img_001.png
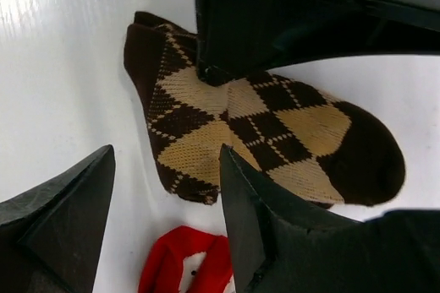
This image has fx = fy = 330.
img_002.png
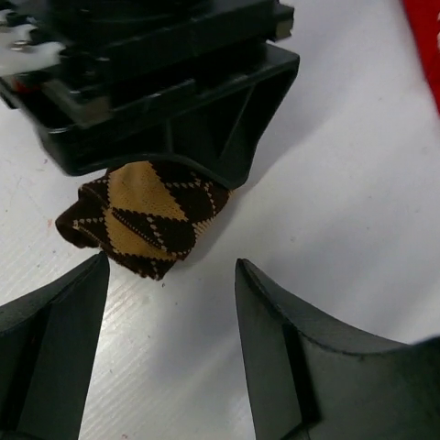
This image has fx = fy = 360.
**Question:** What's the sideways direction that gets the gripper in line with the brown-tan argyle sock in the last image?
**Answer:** left

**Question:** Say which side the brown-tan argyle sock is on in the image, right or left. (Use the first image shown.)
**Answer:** right

